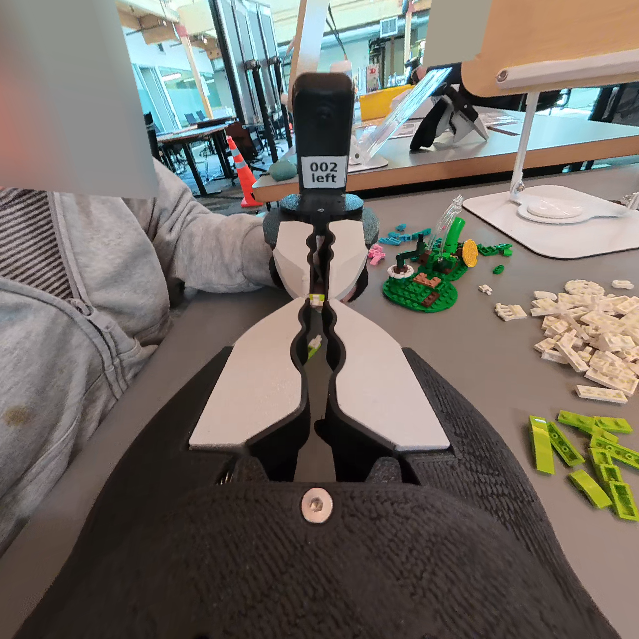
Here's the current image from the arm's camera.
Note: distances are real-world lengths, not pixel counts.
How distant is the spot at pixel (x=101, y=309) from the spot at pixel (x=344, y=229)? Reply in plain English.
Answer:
The estimated distance from the spot at pixel (x=101, y=309) to the spot at pixel (x=344, y=229) is 211 millimetres.
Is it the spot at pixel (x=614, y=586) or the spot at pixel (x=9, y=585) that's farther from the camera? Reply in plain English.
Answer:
Depth comparison of the spot at pixel (x=614, y=586) and the spot at pixel (x=9, y=585): the farther is the spot at pixel (x=9, y=585).
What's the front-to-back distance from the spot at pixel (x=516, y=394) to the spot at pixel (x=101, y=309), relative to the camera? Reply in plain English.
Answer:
The depth of the spot at pixel (x=101, y=309) minus the depth of the spot at pixel (x=516, y=394) comes out to 31 millimetres.
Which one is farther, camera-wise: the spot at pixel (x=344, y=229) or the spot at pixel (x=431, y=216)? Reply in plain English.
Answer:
From the camera's viewpoint, the farther of the spot at pixel (x=344, y=229) and the spot at pixel (x=431, y=216) is the spot at pixel (x=431, y=216).
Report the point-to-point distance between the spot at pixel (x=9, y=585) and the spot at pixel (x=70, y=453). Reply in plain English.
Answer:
Straight-line distance, the spot at pixel (x=9, y=585) to the spot at pixel (x=70, y=453): 71 millimetres.
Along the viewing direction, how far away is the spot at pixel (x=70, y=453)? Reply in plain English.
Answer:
In camera coordinates, the spot at pixel (x=70, y=453) has a depth of 200 millimetres.
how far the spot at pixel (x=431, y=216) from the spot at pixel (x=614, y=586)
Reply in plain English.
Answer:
The segment joining the spot at pixel (x=431, y=216) and the spot at pixel (x=614, y=586) has a length of 441 millimetres.
